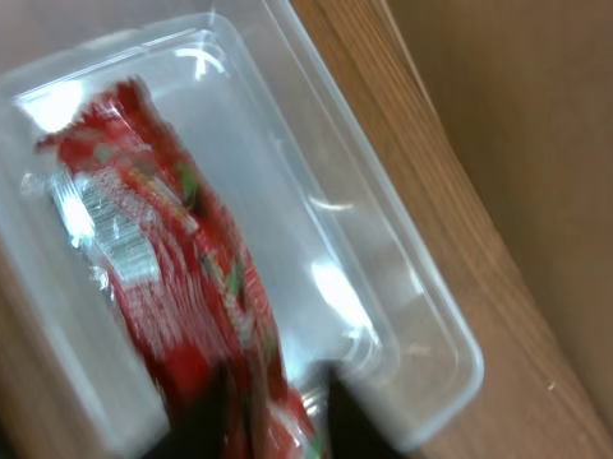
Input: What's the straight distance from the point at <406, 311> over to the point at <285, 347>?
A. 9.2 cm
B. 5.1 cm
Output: A.
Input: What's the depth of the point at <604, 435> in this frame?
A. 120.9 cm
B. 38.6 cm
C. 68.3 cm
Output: B.
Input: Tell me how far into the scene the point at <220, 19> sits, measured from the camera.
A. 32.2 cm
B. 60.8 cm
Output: A.
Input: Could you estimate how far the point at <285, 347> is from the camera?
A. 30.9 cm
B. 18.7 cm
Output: A.
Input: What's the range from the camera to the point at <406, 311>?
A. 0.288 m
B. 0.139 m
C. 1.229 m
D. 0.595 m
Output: A.
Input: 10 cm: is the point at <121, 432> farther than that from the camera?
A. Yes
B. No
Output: A.
